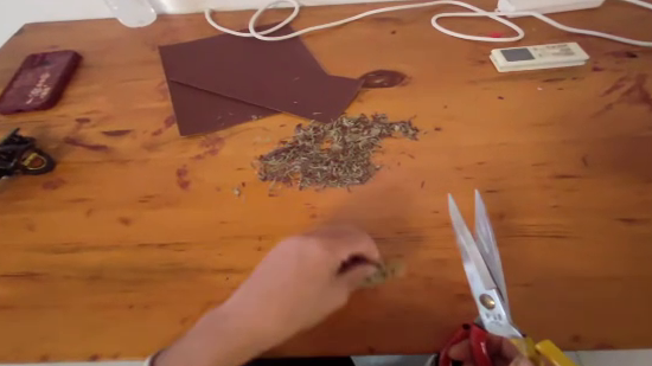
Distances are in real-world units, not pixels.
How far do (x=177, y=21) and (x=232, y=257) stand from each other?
56.3 centimetres

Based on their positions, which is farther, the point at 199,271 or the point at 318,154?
the point at 318,154

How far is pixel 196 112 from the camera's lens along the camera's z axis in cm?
49.2

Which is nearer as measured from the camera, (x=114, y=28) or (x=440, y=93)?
(x=440, y=93)

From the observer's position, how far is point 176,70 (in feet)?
1.772

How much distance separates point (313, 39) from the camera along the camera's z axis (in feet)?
1.810

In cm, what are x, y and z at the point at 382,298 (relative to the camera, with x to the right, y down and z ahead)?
(5.1, 13.4, 34.6)

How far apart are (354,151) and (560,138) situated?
0.242 m

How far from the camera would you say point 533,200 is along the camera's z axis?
0.374 meters

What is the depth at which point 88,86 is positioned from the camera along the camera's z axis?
561 mm

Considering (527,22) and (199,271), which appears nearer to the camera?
(199,271)

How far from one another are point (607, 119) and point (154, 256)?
0.546 m

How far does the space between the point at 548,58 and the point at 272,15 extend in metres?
0.450

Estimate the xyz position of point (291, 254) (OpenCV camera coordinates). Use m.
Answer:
(-0.023, 0.064, 0.270)

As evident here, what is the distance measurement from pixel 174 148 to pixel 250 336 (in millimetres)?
324

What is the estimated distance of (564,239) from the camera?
0.351 meters

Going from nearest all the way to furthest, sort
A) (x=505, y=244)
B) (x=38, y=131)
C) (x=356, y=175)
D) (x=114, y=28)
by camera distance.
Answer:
(x=505, y=244), (x=356, y=175), (x=38, y=131), (x=114, y=28)

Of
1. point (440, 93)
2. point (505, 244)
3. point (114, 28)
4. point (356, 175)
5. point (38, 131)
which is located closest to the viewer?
point (505, 244)

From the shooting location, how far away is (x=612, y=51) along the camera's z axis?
47.3 cm

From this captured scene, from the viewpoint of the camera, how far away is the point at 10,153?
0.478m

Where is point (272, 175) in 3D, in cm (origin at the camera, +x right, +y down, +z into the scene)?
(-6.0, -1.3, 42.9)

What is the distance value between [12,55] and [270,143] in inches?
20.31

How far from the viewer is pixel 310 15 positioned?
597 millimetres
